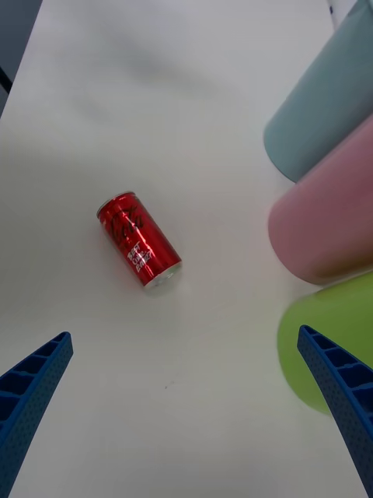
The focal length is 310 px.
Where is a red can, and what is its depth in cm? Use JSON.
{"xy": [141, 243], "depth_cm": 32.2}
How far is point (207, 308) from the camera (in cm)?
37.5
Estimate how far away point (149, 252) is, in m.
0.321
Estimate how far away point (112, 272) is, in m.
0.354
